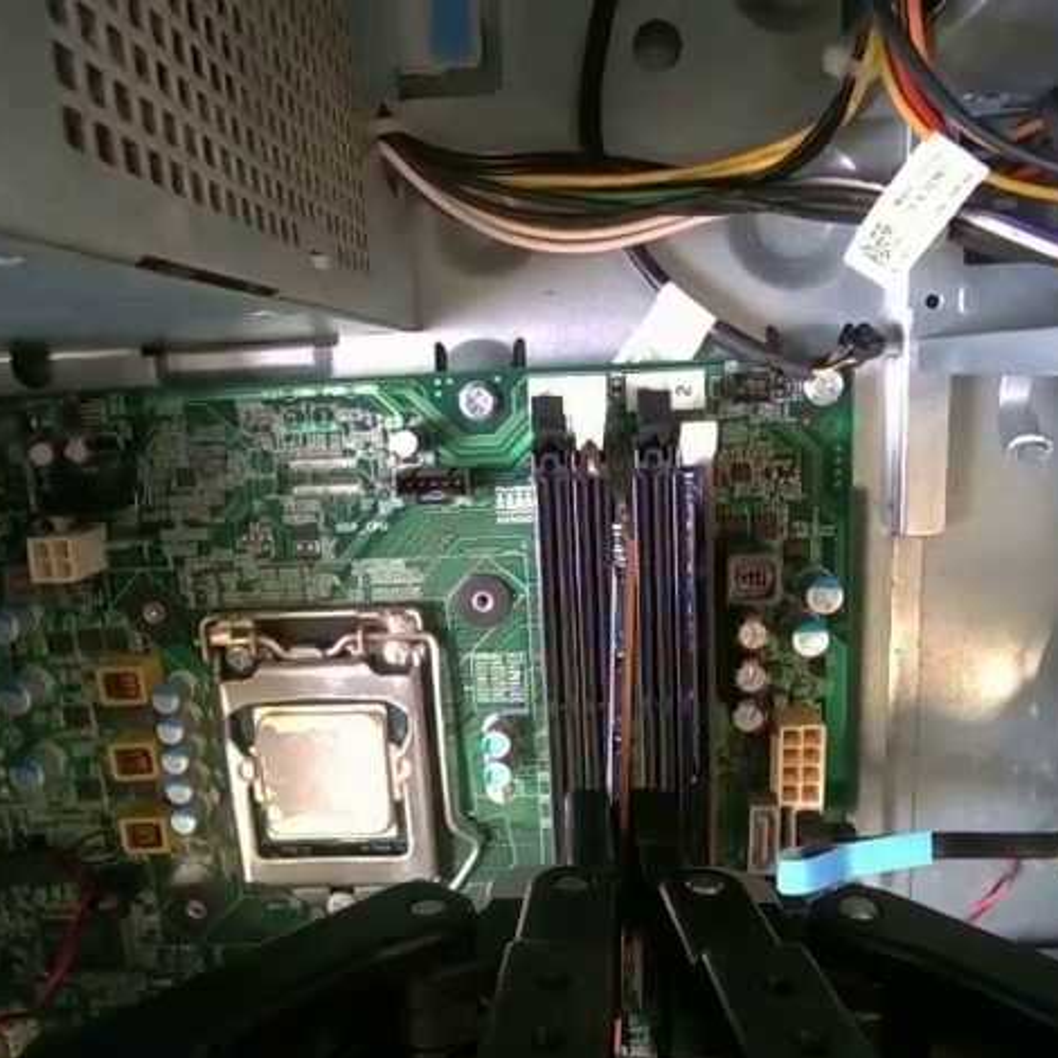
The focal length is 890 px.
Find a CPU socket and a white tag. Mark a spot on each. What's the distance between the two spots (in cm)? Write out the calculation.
CPU socket: pixel (336, 725), depth ≈ 19.8 cm
White tag: pixel (942, 174), depth ≈ 14.9 cm
Difference across the image ≈ 15.3 cm
Depth difference = 19.8 − 14.9 = 4.9 cm
Total distance = √(difference across the image² + depth difference²) = √(15.3² + 4.9²) = 16.1 cm
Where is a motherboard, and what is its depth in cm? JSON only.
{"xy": [246, 658], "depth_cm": 20.0}
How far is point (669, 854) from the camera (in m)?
0.131
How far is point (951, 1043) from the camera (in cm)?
9.1
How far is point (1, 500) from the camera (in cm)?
19.7
